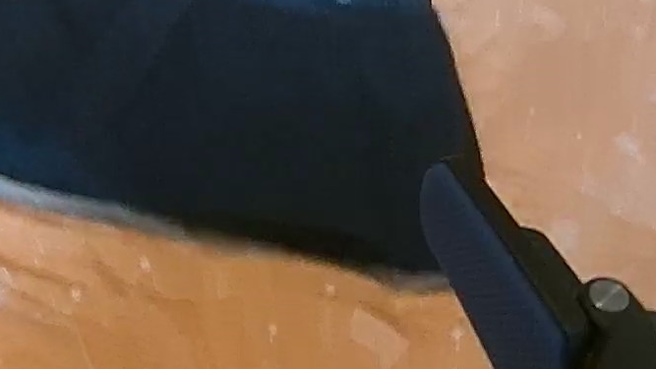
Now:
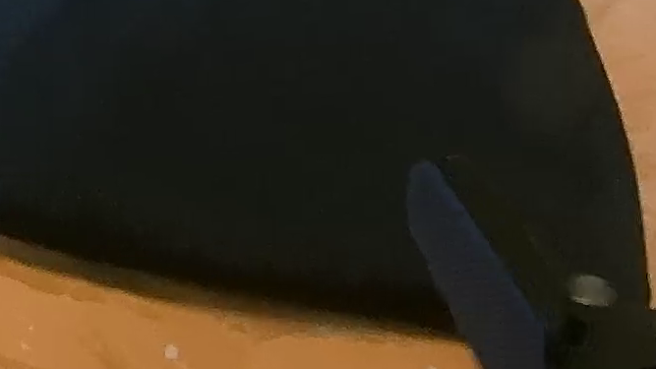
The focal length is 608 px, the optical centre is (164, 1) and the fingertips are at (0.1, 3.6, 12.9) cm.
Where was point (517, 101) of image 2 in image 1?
[395, 116]
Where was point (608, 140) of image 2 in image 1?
[466, 149]
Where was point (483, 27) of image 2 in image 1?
[374, 64]
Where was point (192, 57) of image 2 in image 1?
[157, 72]
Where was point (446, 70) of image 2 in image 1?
[343, 92]
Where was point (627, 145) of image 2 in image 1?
[480, 153]
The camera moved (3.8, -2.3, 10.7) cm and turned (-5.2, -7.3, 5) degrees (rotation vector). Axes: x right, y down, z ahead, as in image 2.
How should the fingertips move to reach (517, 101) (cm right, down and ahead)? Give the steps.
Same point in image 1: (395, 116)
Lens distortion: too large to triangulate
Depth by eye ≈ 24.5 cm
Right of the camera ≈ 16.4 cm
Down from the camera ≈ 4.7 cm
From the fingertips = (right, down, depth) − fingertips = (16.4, 4.7, 24.5) − (0.1, 3.6, 12.9) = (16.3, 1.1, 11.6) cm
If I closed now, would that point be between the fingertips? no
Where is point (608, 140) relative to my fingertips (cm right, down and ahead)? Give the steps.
Same point in image 1: (466, 149)
Lens distortion: too large to triangulate
Depth by eye ≈ 21.5 cm
Right of the camera ≈ 20.1 cm
Down from the camera ≈ 6.3 cm
From the fingertips = (right, down, depth) − fingertips = (20.1, 6.3, 21.5) − (0.1, 3.6, 12.9) = (20.0, 2.7, 8.6) cm
If I closed now, would that point be between the fingertips? no
